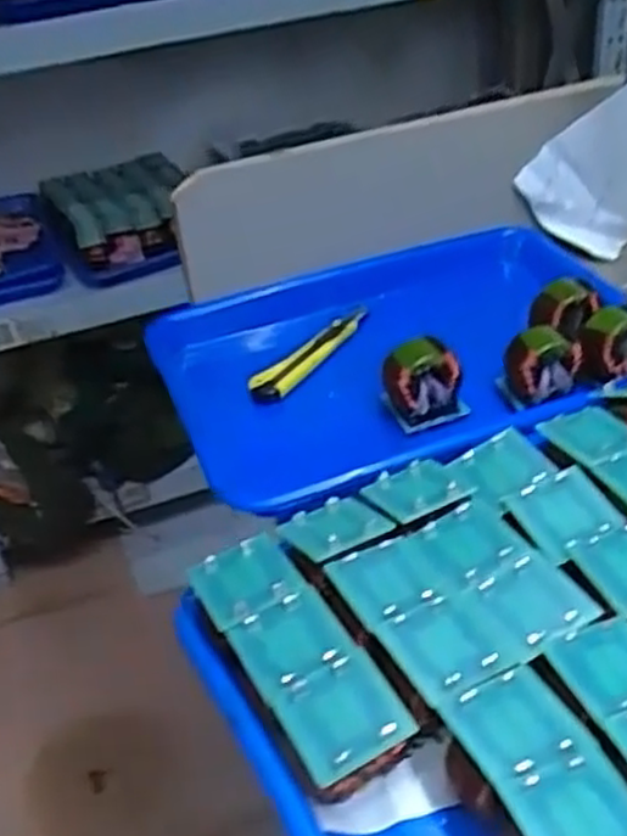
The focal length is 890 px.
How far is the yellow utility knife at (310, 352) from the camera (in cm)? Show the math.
Edges: (250, 394), (367, 316)
Physical span parallel to the image plane ≈ 10.5 cm
Span in pixels = √((367 − 250)² + (394 − 316)²) = 141 px
Depth = focal length × physical span / span in pixels = 890 × 10.5 / 141 = 66.3 cm
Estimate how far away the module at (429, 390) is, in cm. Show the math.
Edges: (422, 335), (422, 430)
Physical span parallel to the image plane ≈ 6.2 cm
Span in pixels = 430 − 335 = 95 px
Depth = focal length × physical span / span in pixels = 890 × 6.2 / 95 = 58.1 cm
